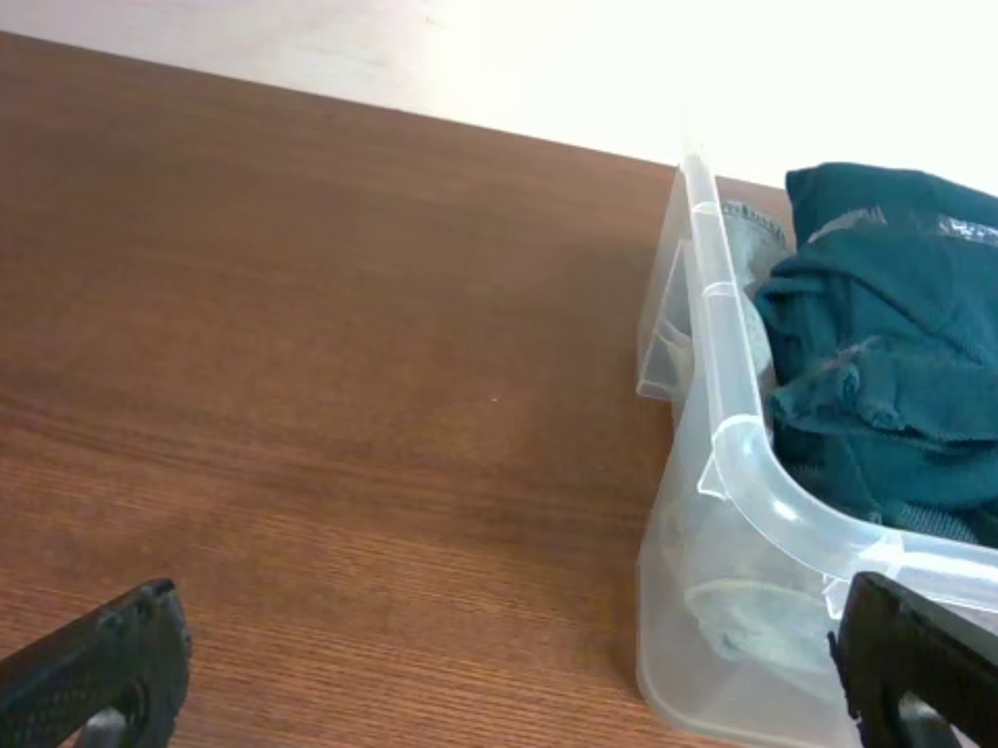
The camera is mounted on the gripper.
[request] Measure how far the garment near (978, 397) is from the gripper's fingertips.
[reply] 17.8 centimeters
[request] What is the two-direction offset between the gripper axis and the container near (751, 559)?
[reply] 5.3 centimeters to the right, then 3.3 centimeters down
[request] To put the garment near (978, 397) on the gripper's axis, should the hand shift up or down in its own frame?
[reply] down
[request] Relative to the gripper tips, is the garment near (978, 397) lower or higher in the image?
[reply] higher
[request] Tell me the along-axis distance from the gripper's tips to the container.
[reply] 4.9 centimeters
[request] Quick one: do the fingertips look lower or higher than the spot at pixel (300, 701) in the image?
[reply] higher
